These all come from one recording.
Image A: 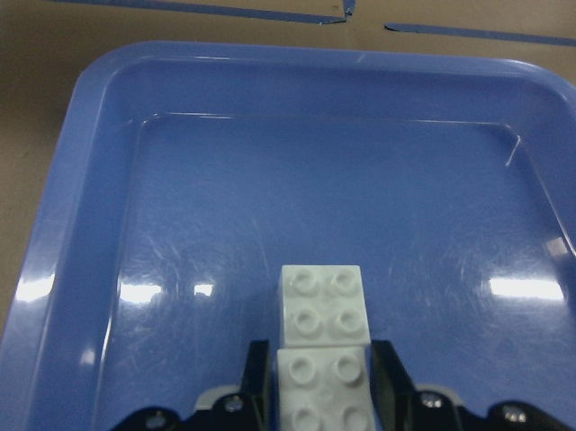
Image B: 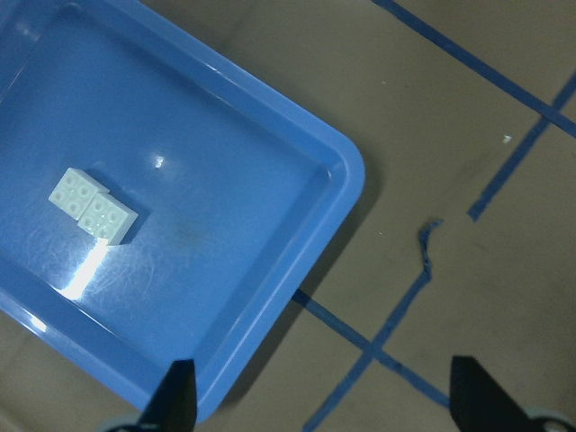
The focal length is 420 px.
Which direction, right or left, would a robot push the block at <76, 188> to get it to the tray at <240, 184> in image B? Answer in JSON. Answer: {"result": "right"}
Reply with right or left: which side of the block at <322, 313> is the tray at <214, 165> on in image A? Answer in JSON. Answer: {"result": "left"}
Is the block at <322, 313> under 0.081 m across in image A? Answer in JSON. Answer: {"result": true}
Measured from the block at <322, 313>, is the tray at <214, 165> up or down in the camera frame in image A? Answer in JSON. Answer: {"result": "up"}
